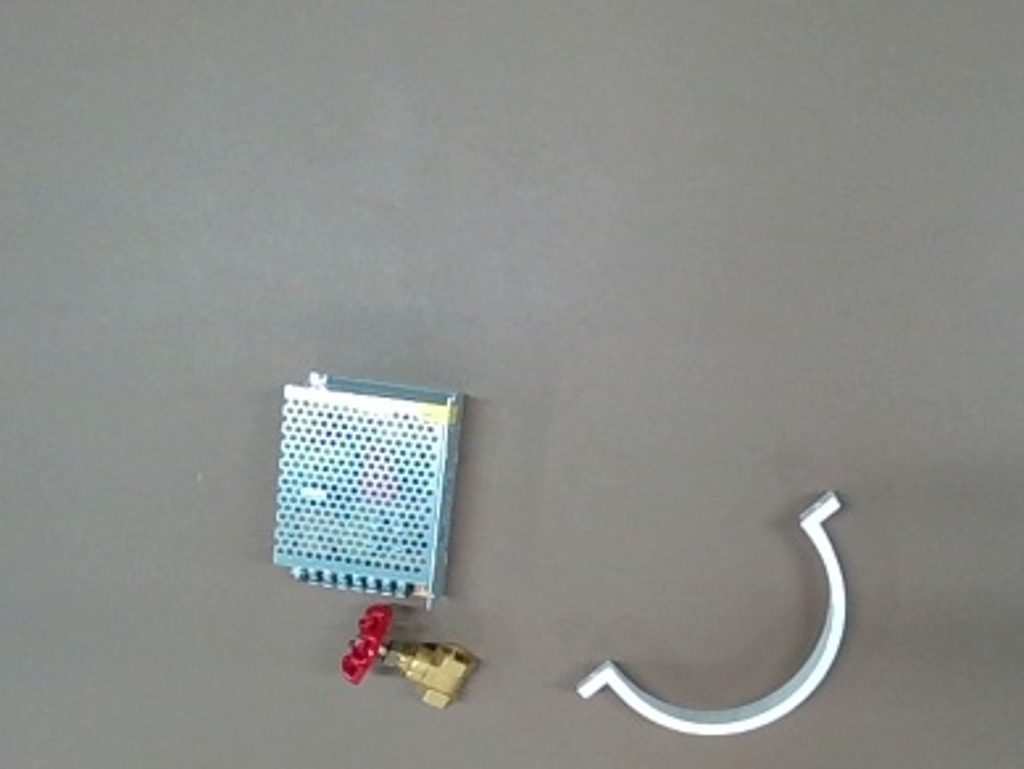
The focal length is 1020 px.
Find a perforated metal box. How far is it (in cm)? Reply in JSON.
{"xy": [369, 451], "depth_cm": 60.4}
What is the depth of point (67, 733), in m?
0.680
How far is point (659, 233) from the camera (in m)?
0.610
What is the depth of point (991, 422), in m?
0.620
